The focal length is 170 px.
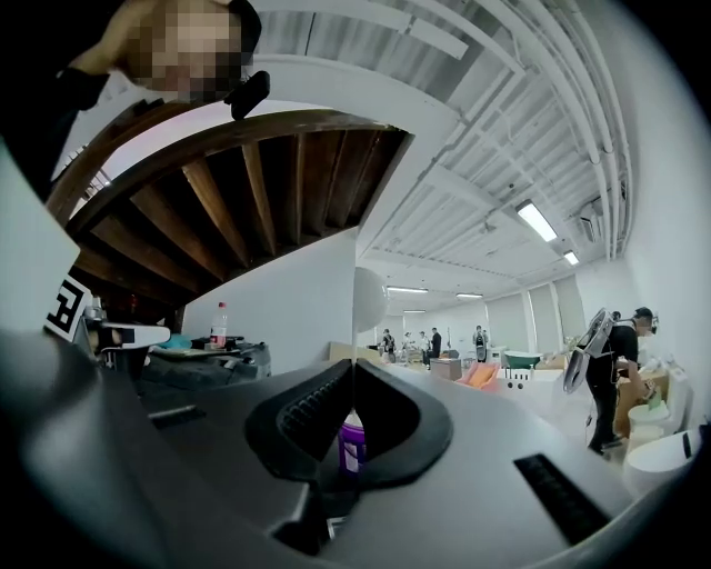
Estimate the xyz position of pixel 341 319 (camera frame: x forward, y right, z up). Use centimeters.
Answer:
(172.1, -16.2, -42.4)

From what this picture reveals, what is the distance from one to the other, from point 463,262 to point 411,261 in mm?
1232

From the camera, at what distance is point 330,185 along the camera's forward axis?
1.129m

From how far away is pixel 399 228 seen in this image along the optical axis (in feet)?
7.257

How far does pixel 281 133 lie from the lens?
1.842 feet

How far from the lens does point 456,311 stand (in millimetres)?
5066

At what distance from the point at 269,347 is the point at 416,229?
7.392 feet

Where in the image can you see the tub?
[351, 441]

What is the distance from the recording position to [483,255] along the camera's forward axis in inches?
108.98

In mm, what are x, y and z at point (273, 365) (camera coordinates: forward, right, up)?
(1348, -759, -788)

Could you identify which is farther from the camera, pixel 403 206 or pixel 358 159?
pixel 403 206

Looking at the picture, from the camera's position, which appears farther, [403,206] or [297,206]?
[403,206]

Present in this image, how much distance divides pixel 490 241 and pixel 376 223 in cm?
206.4

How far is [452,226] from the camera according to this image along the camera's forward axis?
2.083 m

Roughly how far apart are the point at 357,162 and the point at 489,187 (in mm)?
1431

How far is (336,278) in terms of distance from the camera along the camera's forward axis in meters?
1.812

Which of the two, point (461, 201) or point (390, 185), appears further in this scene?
point (461, 201)

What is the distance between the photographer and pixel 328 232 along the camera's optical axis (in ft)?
5.942
